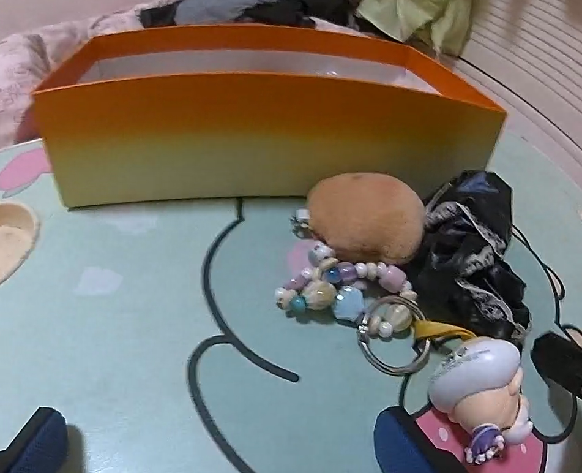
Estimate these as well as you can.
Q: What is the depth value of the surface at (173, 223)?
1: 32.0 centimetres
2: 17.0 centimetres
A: 2
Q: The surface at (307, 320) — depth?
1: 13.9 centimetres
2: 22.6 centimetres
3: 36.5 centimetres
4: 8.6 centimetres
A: 1
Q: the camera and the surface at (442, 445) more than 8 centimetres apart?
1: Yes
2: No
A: 1
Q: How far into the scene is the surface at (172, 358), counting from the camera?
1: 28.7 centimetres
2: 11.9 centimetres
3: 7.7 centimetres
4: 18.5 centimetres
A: 2
